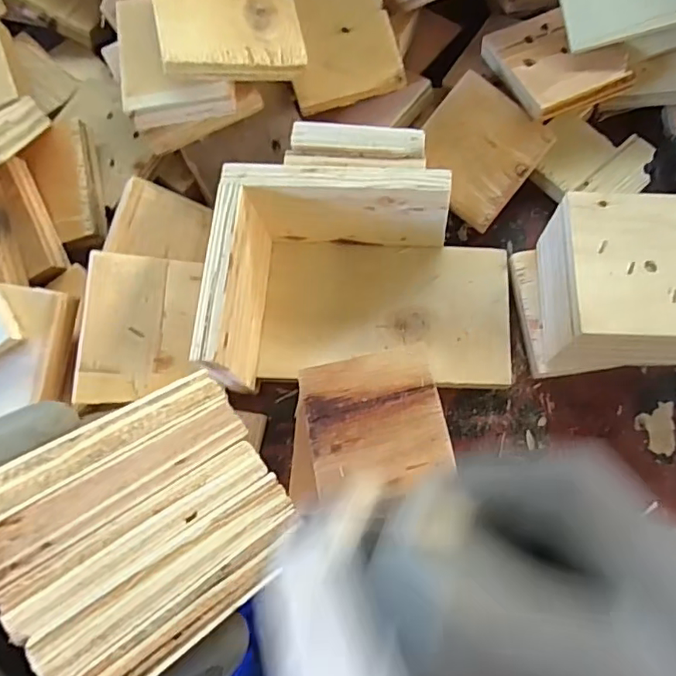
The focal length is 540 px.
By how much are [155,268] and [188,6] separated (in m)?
0.17

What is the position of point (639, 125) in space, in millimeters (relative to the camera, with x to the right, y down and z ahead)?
(251, -177, 411)

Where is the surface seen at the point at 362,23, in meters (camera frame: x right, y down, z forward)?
(0.019, -0.234, 0.390)

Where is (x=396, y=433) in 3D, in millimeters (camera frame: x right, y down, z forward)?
(38, 59, 340)

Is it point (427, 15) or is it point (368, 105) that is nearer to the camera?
point (368, 105)

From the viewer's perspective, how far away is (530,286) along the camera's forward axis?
0.37m

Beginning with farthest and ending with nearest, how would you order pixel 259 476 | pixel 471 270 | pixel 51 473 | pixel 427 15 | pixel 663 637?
1. pixel 427 15
2. pixel 471 270
3. pixel 259 476
4. pixel 51 473
5. pixel 663 637

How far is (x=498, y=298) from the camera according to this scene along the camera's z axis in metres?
0.38

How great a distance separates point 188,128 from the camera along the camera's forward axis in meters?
0.38

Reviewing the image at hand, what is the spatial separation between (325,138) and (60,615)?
278mm

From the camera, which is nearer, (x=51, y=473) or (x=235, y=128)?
(x=51, y=473)

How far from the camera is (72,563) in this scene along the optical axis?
0.580ft

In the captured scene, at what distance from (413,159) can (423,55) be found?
6.80 inches

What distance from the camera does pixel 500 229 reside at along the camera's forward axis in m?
0.41

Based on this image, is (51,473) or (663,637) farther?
(51,473)

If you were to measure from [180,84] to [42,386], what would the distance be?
206 millimetres

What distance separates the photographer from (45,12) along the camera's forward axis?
18.29 inches

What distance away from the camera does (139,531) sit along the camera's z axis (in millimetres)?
186

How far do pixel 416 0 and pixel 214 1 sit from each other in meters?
0.14

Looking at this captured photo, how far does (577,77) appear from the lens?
369 millimetres

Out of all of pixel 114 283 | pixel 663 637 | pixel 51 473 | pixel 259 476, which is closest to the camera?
pixel 663 637

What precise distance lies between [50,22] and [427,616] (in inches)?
21.55

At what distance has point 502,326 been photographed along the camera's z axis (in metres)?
0.37
